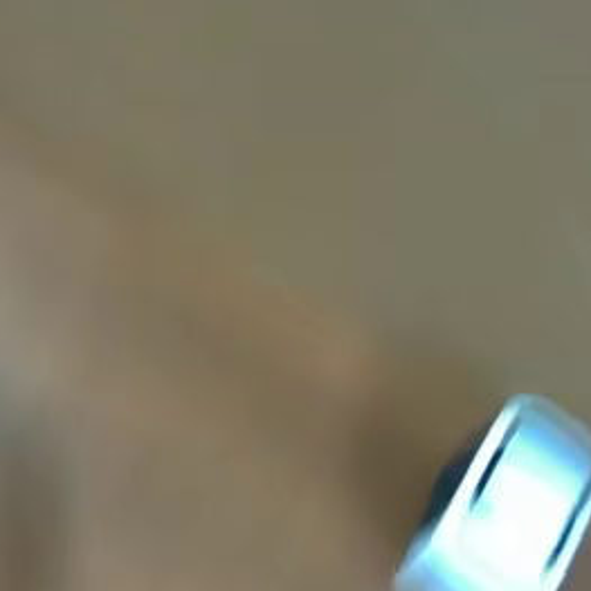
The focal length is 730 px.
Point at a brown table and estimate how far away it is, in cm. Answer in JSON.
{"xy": [434, 122], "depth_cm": 46.4}
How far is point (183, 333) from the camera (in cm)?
58.7
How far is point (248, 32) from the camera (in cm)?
47.5
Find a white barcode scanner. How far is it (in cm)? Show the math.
Position in the image: (502, 524)
Opposite edges: (454, 490), (570, 567)
Span in pixels = √((570 - 454)² + (567 - 490)²) = 139 px
True span ≈ 9.5 cm
Distance from the camera = focal length · true span / span in pixels = 730 · 9.5 / 139 = 49.9 cm
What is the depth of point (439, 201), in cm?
50.1
